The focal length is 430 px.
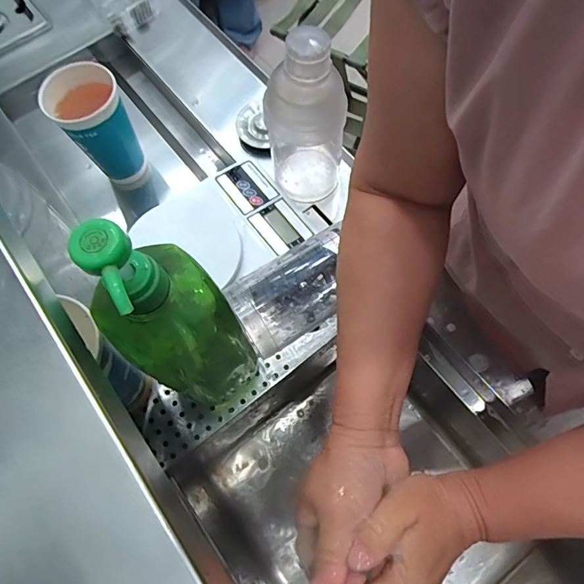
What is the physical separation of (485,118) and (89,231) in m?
0.208

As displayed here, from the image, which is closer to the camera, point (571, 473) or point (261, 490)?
point (571, 473)

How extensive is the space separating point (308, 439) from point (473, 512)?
0.361 metres

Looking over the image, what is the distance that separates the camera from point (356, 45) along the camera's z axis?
1.170 m

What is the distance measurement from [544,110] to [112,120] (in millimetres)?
464

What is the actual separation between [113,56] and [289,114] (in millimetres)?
450

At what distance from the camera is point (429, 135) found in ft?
0.885

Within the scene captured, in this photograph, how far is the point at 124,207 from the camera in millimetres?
641

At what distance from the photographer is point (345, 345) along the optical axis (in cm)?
33.8

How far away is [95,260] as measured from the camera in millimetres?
217

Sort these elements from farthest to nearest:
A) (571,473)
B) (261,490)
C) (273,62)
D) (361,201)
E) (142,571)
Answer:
(273,62)
(261,490)
(361,201)
(571,473)
(142,571)

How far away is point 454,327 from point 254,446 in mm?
330

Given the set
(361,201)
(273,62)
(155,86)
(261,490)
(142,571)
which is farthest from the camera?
(273,62)

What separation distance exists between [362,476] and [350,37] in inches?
47.82

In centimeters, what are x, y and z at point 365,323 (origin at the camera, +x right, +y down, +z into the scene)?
(5.6, 2.4, 32.7)

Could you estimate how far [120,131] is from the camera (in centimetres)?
52.8

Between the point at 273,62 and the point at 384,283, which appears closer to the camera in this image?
the point at 384,283

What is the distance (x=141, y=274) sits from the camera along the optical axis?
0.836ft

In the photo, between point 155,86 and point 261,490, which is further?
point 155,86

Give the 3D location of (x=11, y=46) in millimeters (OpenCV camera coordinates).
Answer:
(-440, -386, 677)

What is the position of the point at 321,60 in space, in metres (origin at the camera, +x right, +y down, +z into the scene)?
(0.027, -0.210, 0.391)

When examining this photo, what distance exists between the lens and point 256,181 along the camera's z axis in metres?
0.550

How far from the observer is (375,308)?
32.6 centimetres
